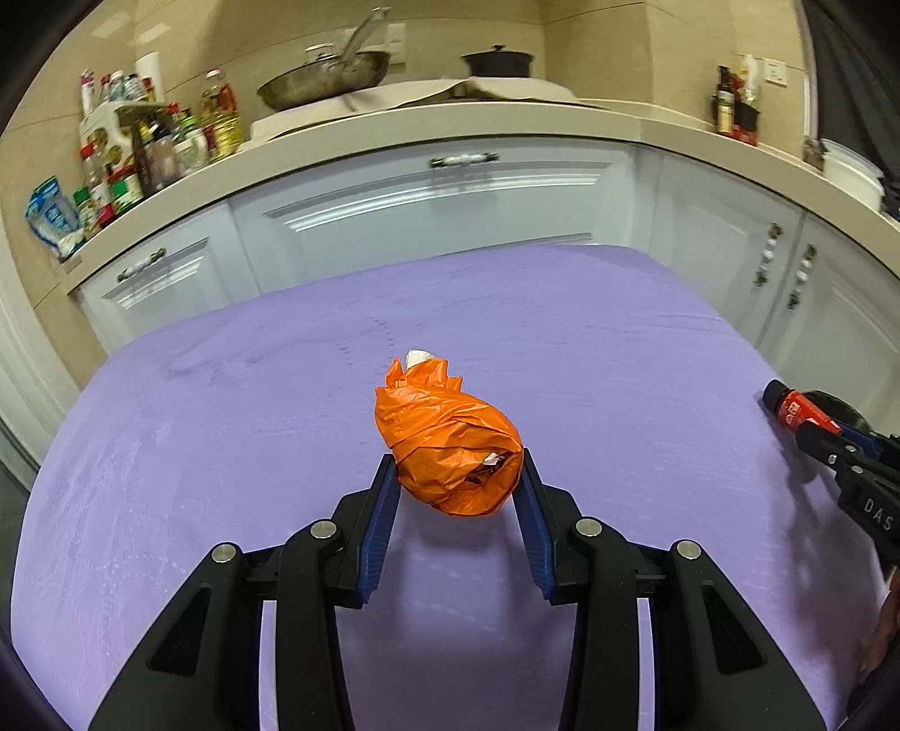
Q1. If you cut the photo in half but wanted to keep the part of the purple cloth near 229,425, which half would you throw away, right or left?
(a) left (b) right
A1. (b) right

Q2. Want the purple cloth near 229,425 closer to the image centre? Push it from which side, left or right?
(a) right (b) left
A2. (b) left

